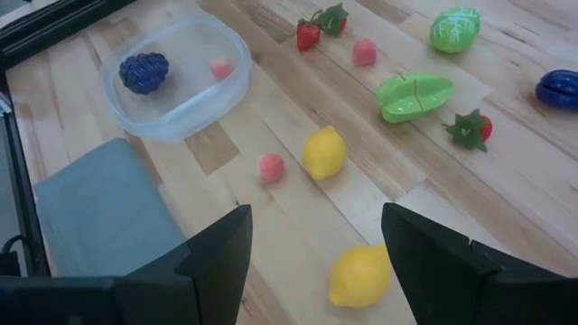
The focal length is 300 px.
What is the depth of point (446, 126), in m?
0.306
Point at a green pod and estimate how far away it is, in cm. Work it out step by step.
Position in the image: (412, 94)
Opposite edges: (380, 104), (453, 84)
Apparent span = sqrt((453 - 380)^2 + (104 - 84)^2) = 76 px
Real span: about 7.7 cm
Depth = focal length * real span / apparent span = 300 * 7.7 / 76 = 30.4 cm
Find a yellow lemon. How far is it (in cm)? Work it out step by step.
Position in the image: (323, 148)
Opposite edges: (303, 165), (344, 142)
Apparent span = sqrt((344 - 303)^2 + (165 - 142)^2) = 47 px
Real span: about 4.5 cm
Depth = focal length * real span / apparent span = 300 * 4.5 / 47 = 28.7 cm
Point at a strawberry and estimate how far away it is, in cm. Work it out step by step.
Position in the image: (470, 131)
Opposite edges: (464, 146), (474, 110)
Apparent span = sqrt((474 - 464)^2 + (146 - 110)^2) = 37 px
Real span: about 3.6 cm
Depth = focal length * real span / apparent span = 300 * 3.6 / 37 = 29.2 cm
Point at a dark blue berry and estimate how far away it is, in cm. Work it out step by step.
Position in the image: (143, 72)
Opposite edges: (144, 53), (144, 94)
Apparent span = 94 - 53 = 41 px
Real span: about 5.1 cm
Depth = focal length * real span / apparent span = 300 * 5.1 / 41 = 37.3 cm
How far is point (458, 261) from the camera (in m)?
0.065
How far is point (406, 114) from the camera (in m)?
0.289
